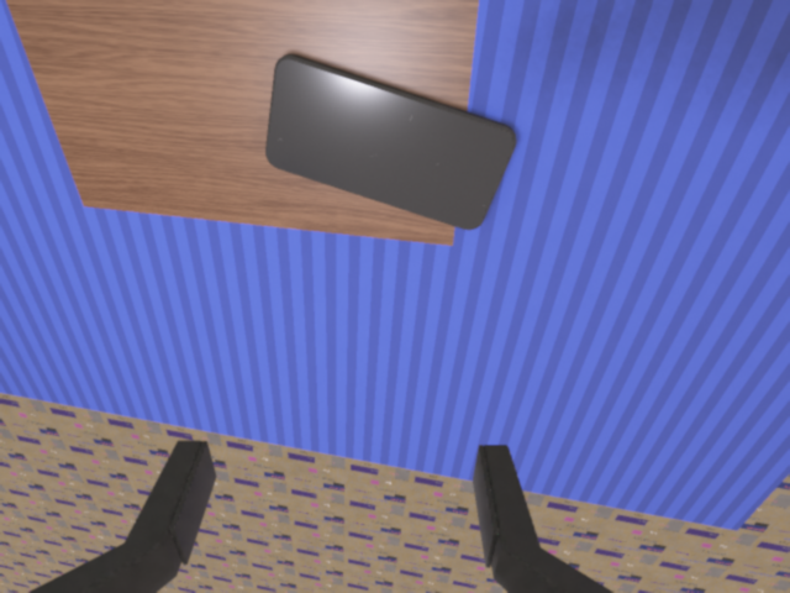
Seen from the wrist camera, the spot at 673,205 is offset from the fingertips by 19 centimeters to the right.
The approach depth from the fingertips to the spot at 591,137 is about 22 centimeters.
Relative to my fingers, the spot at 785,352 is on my right.
